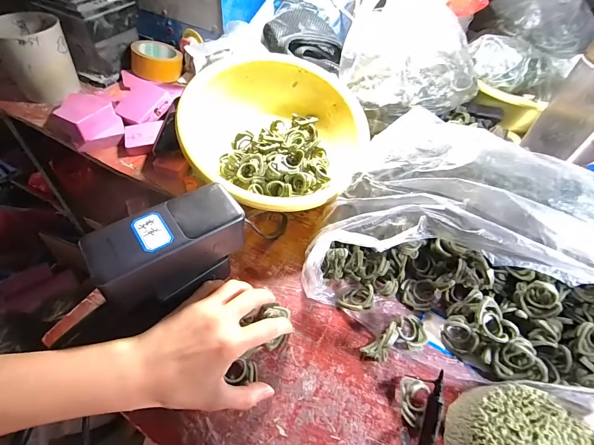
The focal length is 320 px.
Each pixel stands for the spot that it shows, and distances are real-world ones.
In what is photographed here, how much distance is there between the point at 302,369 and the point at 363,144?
0.864ft

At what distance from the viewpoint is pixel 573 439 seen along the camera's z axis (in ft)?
0.833

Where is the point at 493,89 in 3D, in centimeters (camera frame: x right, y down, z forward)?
(30.4, -20.9, 51.9)

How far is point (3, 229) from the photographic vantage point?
0.990 m

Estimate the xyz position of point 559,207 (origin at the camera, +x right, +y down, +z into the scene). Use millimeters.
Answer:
(228, -13, 299)

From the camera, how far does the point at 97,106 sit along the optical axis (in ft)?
1.526

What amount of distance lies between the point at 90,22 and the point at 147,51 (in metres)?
0.119

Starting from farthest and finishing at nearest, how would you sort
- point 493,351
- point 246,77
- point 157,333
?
1. point 246,77
2. point 493,351
3. point 157,333

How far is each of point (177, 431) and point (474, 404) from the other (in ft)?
0.784

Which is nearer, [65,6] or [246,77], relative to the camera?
[246,77]

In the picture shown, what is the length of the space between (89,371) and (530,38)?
74.3cm

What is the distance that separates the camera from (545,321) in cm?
31.5

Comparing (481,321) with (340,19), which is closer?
(481,321)

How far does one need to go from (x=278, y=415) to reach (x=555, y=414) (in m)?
0.213

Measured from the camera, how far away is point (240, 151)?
1.365ft

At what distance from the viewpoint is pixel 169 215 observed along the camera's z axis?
0.869 feet

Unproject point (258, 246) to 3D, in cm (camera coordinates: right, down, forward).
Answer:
(-4.7, 2.8, 37.7)

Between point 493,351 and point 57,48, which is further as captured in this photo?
point 57,48

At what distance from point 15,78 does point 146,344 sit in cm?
58.4

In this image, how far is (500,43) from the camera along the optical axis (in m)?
0.505

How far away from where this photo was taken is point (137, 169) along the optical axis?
0.467m

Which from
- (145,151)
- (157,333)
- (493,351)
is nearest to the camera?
(157,333)

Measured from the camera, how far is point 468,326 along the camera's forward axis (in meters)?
0.314
